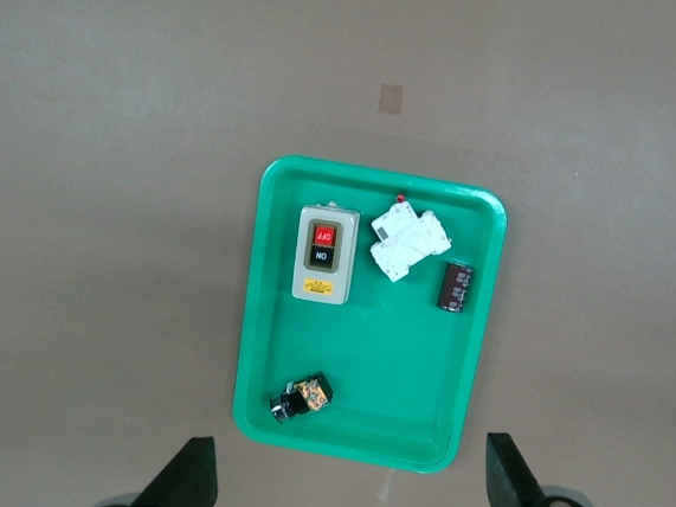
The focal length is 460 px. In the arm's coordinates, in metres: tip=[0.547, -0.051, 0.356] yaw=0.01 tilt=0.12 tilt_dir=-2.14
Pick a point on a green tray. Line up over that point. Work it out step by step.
Green tray: pixel (398, 357)
Going straight down, the gripper lands at: (393, 271)
Error right in the picture ≈ 0.003 m
Error up in the picture ≈ -0.108 m
Picture right, in the arm's axes = (cos(yaw), sin(yaw)) = (cos(0.01), sin(0.01)) = (1.000, 0.010)
Picture up, in the arm's axes = (-sin(yaw), cos(yaw)) = (-0.010, 1.000)
Move = error right × picture right + error up × picture up = 0.003 × (1.000, 0.010) + (-0.108) × (-0.010, 1.000) = (0.004, -0.108) m
Target = tip + move = (0.547, -0.051) + (0.004, -0.108) = (0.551, -0.159) m
Distance to move = √(0.004² + (-0.108)²) = 0.108 m
Lined up to begin with (within 0.02 m)? 0.108 ≥ 0.02, so no
